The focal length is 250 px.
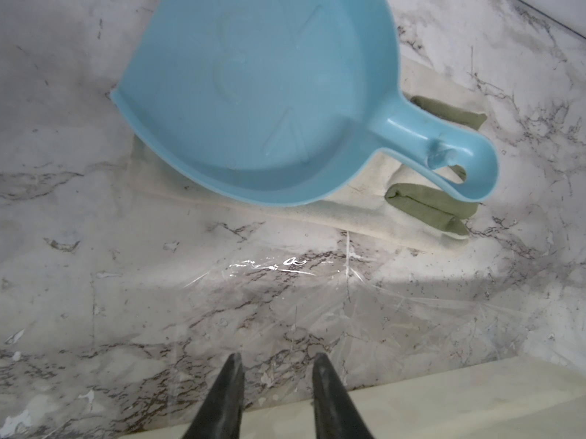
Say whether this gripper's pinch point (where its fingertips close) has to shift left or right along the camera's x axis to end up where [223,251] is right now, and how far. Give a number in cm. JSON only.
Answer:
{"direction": "left", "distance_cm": 3.4}

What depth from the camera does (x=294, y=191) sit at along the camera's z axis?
13.6 centimetres

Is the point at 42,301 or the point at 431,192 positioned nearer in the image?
the point at 42,301

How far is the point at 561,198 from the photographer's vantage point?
0.294 m

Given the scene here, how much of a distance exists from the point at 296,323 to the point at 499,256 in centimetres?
21.3

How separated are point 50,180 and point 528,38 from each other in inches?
16.60

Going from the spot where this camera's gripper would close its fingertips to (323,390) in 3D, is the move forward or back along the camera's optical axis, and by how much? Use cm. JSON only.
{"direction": "back", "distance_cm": 1.9}

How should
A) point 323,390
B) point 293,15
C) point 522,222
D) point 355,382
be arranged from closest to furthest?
point 323,390, point 293,15, point 355,382, point 522,222

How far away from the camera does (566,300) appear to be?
0.294m

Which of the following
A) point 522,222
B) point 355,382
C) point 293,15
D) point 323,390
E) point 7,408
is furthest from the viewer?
point 522,222

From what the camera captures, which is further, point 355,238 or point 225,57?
point 355,238

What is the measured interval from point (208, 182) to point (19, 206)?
87 millimetres

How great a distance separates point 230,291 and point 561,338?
0.367 metres

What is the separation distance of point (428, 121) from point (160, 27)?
149mm

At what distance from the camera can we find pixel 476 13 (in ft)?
0.795

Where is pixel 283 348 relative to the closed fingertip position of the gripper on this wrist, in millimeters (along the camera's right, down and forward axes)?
(1, 25, 62)

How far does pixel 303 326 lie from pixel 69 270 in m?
0.133

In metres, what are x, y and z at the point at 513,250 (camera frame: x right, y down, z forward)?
(0.213, 0.028, 0.257)

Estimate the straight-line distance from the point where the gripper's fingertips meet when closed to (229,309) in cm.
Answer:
5.7

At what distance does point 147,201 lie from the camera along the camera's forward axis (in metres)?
0.126

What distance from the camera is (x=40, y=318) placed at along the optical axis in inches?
4.18

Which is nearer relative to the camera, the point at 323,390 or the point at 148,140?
the point at 323,390

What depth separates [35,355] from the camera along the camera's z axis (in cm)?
10.5

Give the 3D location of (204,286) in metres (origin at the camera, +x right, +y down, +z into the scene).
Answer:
(-0.051, 0.036, 0.137)

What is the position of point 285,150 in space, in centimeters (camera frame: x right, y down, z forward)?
(-0.5, -3.8, 14.8)

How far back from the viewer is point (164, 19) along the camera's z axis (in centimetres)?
11.9

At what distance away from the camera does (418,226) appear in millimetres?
191
